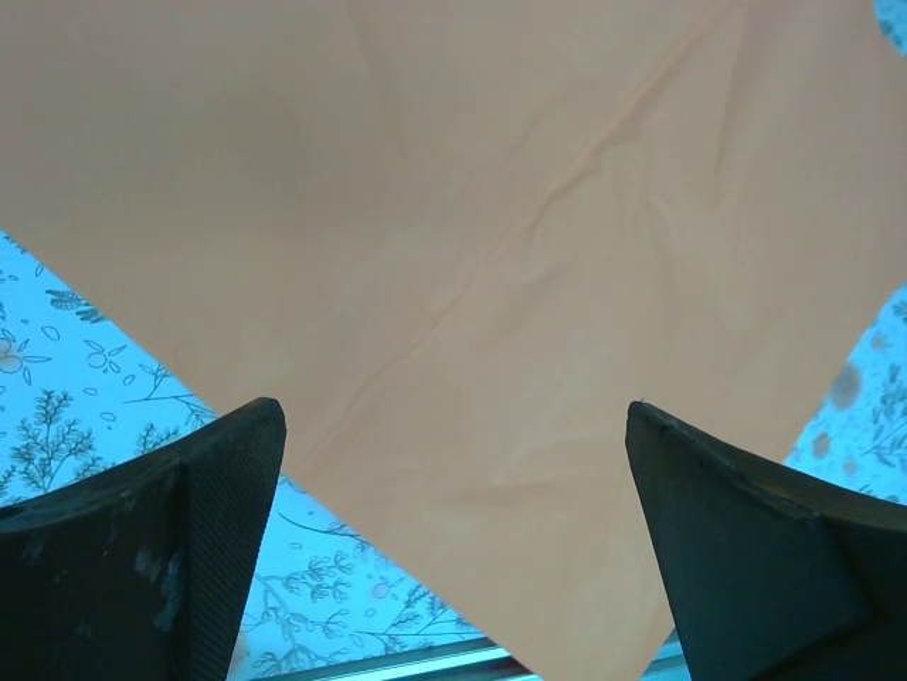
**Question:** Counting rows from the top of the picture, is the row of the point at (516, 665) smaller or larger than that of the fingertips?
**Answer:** larger

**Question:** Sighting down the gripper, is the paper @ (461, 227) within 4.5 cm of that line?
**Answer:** no

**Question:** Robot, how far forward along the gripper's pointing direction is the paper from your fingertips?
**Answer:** approximately 19 cm

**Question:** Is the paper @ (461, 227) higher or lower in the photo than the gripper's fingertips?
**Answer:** higher

